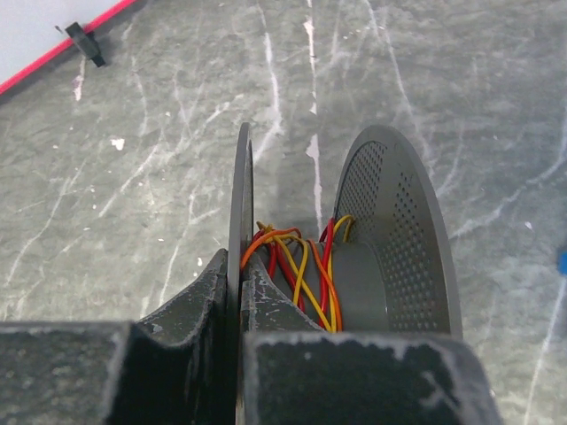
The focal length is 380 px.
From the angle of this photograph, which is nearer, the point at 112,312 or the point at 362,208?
the point at 362,208

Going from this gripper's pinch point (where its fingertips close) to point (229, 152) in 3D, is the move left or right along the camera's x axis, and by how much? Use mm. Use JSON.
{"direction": "left", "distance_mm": 32}

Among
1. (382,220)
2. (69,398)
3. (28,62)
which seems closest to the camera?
(69,398)

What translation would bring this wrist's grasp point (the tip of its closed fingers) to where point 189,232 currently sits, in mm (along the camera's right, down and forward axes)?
(-64, -1, 175)

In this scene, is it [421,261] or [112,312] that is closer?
[421,261]

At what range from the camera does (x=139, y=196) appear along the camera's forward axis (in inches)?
13.07

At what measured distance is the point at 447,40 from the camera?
34.8 cm

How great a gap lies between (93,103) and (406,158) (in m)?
0.318

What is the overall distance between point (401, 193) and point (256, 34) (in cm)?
27.1

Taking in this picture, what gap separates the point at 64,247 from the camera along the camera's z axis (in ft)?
1.068

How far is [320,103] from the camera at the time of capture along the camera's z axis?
0.342 meters

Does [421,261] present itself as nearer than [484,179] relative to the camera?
Yes

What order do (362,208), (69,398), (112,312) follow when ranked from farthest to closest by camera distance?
1. (112,312)
2. (362,208)
3. (69,398)

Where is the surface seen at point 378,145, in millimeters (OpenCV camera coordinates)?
(42, -30, 173)

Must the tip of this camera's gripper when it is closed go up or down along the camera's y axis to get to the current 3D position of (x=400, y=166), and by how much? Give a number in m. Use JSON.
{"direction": "up", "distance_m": 0.036}

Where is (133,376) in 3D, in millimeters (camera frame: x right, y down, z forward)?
(-15, 16, 36)

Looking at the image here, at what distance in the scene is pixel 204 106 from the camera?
347 millimetres

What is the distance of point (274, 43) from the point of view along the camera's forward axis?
357 mm

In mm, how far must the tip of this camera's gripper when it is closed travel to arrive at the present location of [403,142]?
79

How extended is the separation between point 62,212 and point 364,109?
0.936 ft

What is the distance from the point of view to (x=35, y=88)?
1.183ft

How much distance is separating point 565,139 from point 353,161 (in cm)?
23.0

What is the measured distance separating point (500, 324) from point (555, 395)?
0.057 meters

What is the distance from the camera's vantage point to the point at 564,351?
291mm

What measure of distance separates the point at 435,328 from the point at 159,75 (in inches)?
13.00

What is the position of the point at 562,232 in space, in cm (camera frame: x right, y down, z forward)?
(21.5, 1.5, 30.9)

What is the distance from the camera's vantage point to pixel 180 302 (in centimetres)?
9.3
